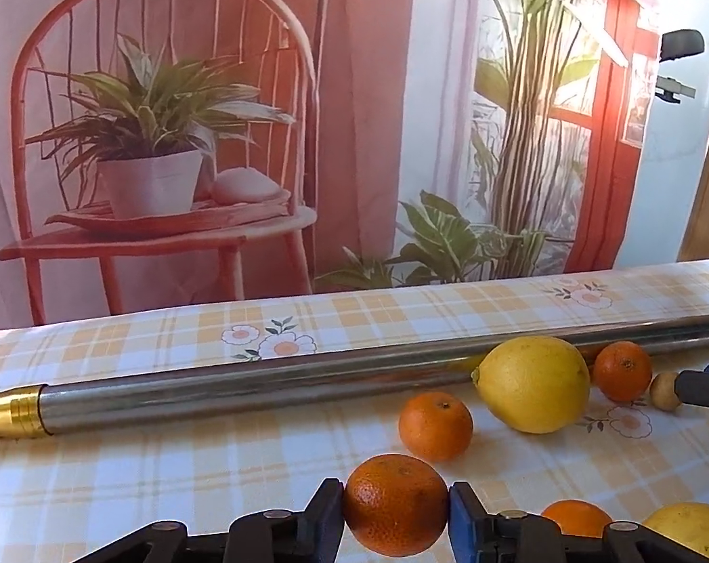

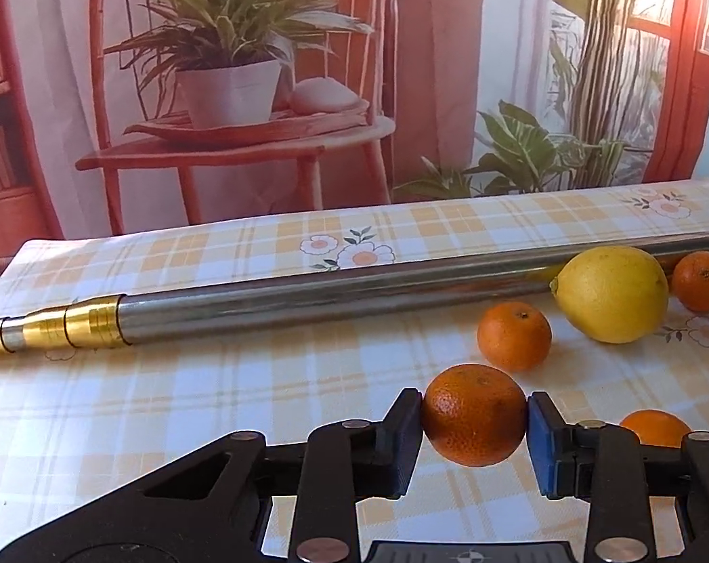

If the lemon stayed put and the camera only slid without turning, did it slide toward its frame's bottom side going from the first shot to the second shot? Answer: yes
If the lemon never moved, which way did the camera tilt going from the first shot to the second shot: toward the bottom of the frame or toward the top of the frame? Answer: toward the bottom of the frame
